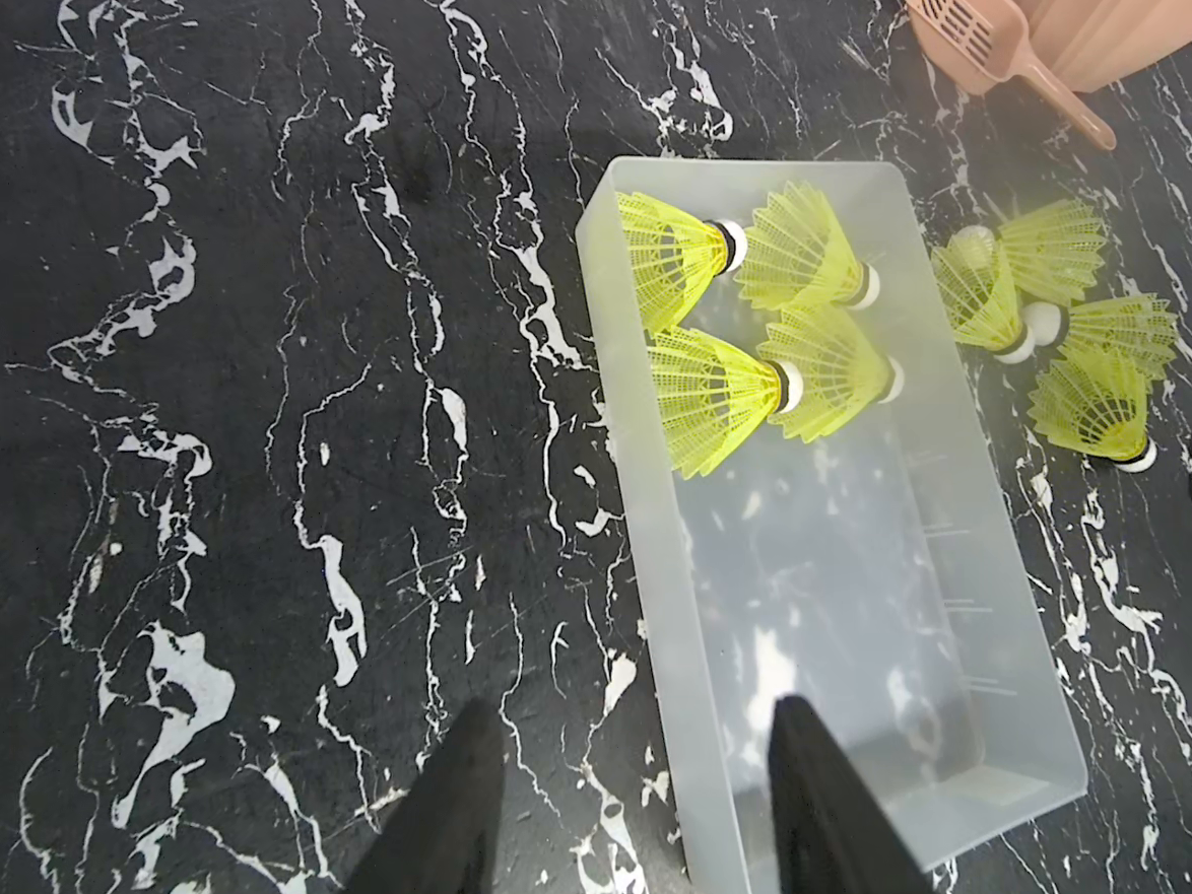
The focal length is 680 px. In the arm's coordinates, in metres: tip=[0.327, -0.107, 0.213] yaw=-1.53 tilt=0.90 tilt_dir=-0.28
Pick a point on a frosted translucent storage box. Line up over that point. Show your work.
Frosted translucent storage box: at (829, 568)
Going straight down, the gripper lands at: (456, 666)
Error right in the image ≈ 0.179 m
Error up in the image ≈ 0.038 m
Image right, in the arm's axes = (cos(yaw), sin(yaw)) = (cos(-1.53), sin(-1.53)) = (0.041, -0.999)
Image up, in the arm's axes = (-sin(yaw), cos(yaw)) = (0.999, 0.041)
Move = error right × image right + error up × image up = 0.179 × (0.041, -0.999) + 0.038 × (0.999, 0.041) = (0.045, -0.177) m
New position = tip + move = (0.327, -0.107) + (0.045, -0.177) = (0.372, -0.284) m
Length of the move = √(0.045² + (-0.177)²) = 0.183 m
Already lined up (within 0.02 m)? 0.183 ≥ 0.02, so no
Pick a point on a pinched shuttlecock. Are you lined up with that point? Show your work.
Pinched shuttlecock: at (686, 251)
Going straight down, the gripper lands at: (456, 666)
Error right in the image ≈ 0.076 m
Error up in the image ≈ 0.157 m
Image right, in the arm's axes = (cos(yaw), sin(yaw)) = (cos(-1.53), sin(-1.53)) = (0.041, -0.999)
Image up, in the arm's axes = (-sin(yaw), cos(yaw)) = (0.999, 0.041)
Move = error right × image right + error up × image up = 0.076 × (0.041, -0.999) + 0.157 × (0.999, 0.041) = (0.160, -0.069) m
New position = tip + move = (0.327, -0.107) + (0.160, -0.069) = (0.487, -0.176) m
Length of the move = √(0.160² + (-0.069)²) = 0.174 m
Lined up (within 0.02 m)? 0.174 ≥ 0.02, so no
